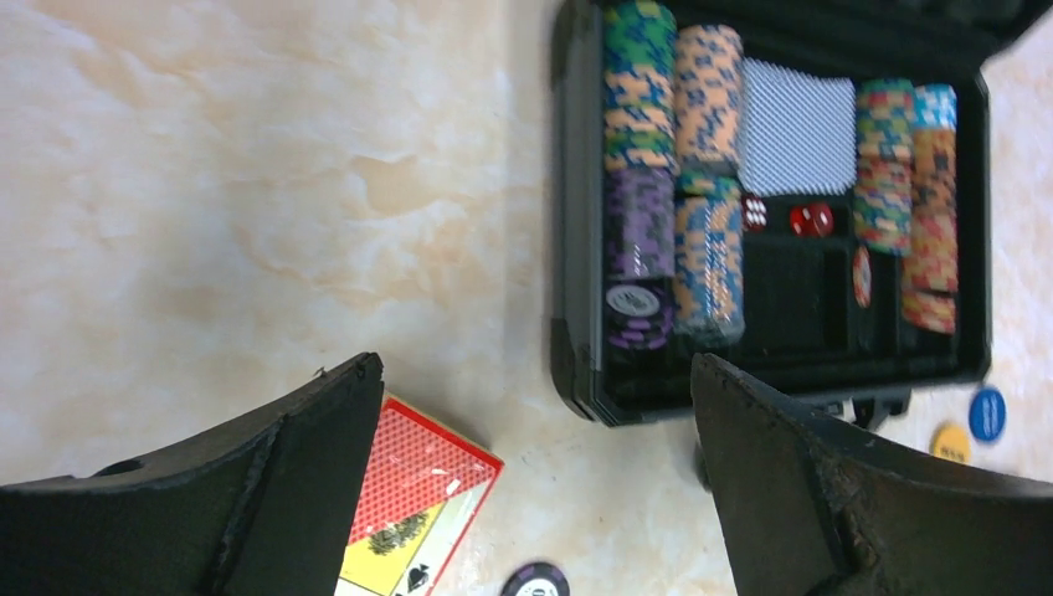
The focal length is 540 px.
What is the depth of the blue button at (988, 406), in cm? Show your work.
Actual size ≈ 4.5 cm
Endpoints: (985, 441), (990, 387)
Apparent size = √((990 - 985)² + (441 - 387)²) = 54 px
Depth = focal length × actual size / apparent size = 540 × 4.5 / 54 = 45.0 cm
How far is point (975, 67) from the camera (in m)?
0.35
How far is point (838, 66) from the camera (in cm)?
32.0
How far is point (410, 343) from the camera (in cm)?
25.2
